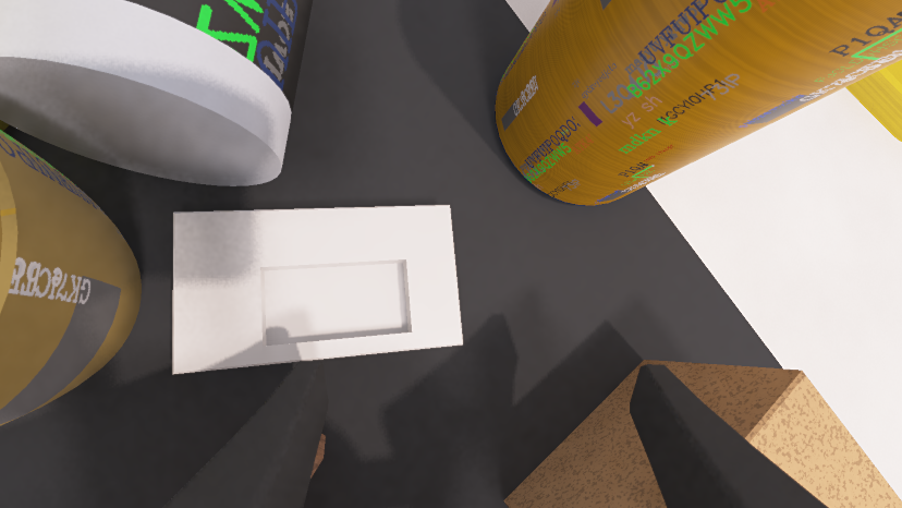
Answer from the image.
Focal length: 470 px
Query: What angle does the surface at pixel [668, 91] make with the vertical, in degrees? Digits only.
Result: 0
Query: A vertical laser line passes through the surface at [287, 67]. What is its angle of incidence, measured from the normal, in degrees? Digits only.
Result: 75
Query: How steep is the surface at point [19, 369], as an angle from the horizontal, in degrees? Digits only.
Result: 89
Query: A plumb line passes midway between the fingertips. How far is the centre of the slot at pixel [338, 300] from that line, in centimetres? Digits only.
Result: 4
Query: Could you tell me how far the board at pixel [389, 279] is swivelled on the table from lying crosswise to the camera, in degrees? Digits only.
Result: 5
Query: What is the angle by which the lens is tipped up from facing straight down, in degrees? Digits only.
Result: 17
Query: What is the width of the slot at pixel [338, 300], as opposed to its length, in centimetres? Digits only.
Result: 2
